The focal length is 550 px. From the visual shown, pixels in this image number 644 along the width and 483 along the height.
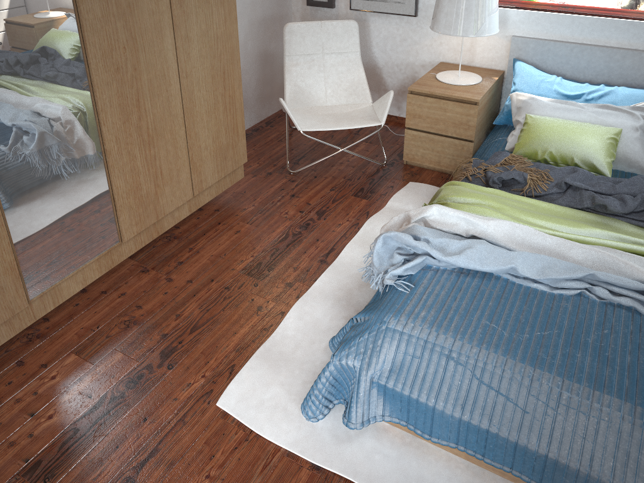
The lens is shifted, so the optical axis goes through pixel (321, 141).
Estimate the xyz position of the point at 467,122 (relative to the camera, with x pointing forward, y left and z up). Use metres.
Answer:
(3.16, -0.84, 0.11)

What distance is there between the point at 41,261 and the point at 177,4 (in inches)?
45.3

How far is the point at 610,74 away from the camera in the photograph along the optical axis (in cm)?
324

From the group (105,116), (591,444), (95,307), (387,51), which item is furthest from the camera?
(387,51)

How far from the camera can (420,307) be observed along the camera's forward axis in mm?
1864

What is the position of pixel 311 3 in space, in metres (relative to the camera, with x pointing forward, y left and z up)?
(4.05, 0.08, 1.02)

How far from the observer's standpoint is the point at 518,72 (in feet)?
10.9

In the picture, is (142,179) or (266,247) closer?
(142,179)

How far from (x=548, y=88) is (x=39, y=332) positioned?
9.30ft

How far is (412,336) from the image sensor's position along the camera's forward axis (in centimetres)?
176

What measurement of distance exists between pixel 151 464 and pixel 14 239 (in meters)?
0.88

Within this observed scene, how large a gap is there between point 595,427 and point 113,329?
173 cm

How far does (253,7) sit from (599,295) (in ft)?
9.11

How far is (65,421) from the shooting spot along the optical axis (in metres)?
1.82

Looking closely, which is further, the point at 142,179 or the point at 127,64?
the point at 142,179

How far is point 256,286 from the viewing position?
2426 millimetres

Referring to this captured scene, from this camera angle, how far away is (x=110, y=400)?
189cm

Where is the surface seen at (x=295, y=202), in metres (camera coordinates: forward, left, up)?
(3.07, 0.15, -0.34)

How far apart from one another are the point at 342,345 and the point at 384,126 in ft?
7.81

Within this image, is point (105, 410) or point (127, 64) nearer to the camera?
point (105, 410)

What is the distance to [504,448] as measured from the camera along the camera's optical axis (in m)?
1.55

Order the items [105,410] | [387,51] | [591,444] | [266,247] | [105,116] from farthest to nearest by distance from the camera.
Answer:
[387,51] → [266,247] → [105,116] → [105,410] → [591,444]

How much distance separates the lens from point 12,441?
1.75 meters
